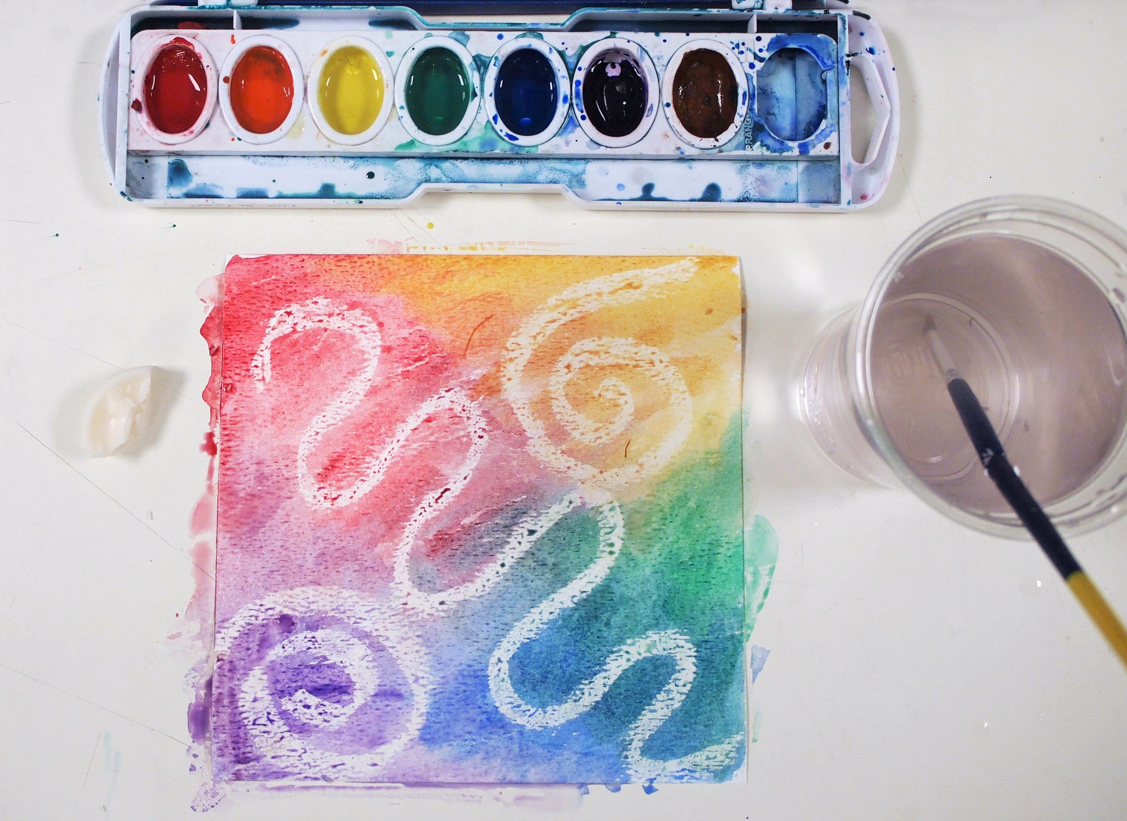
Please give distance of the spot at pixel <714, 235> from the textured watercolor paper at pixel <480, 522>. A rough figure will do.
10 centimetres
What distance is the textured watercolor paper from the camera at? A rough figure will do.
27 centimetres
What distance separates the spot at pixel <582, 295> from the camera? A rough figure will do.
28 centimetres
